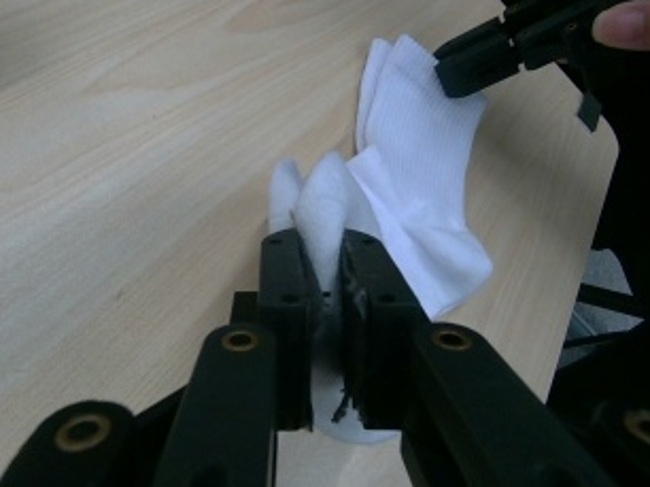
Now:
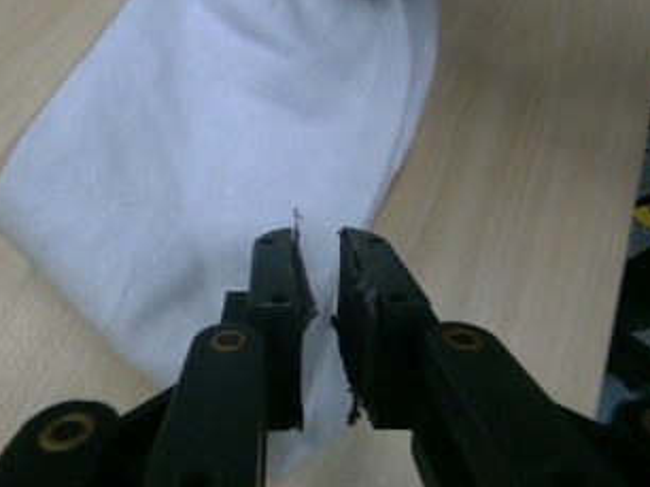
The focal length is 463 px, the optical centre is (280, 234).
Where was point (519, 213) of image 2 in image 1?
[514, 289]
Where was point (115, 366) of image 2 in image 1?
hidden
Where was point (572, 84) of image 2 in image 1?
[550, 224]
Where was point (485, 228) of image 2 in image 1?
[496, 291]
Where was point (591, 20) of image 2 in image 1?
[565, 190]
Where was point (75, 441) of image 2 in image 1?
on the gripper
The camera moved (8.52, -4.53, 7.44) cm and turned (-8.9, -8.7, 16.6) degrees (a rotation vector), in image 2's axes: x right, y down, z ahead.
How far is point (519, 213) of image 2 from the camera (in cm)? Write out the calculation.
In image 1: (514, 289)
Lens distortion: small
With the camera's turn undone = (514, 289) rotated by (8.9, 8.7, -16.6) degrees = (607, 132)
Shift in x = 607 - 519 = 88 px
Pixels from centre = 607 - 280 = 327 px
Depth = (focal length * move right - pixels from centre * move ahead) / shift = (463 * 8.52 - 327 * 7.44) / 88 = (3944.76 - 2432.88) / 88 = 1511.88 / 88 = 17.2 cm
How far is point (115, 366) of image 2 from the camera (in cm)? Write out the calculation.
In image 1: hidden, so can't triangulate
Depth ≈ 12.1 cm
